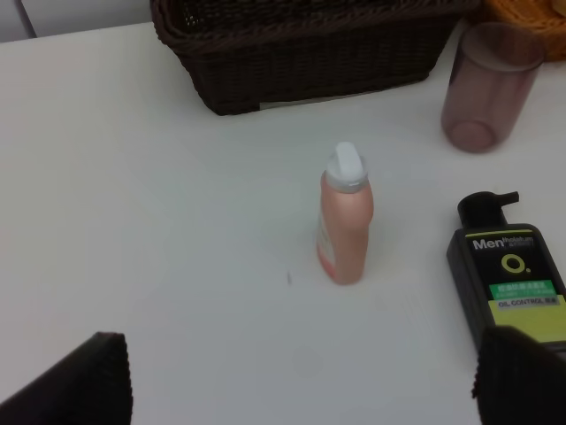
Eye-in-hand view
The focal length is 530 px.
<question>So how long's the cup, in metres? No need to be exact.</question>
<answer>0.11 m end to end.</answer>
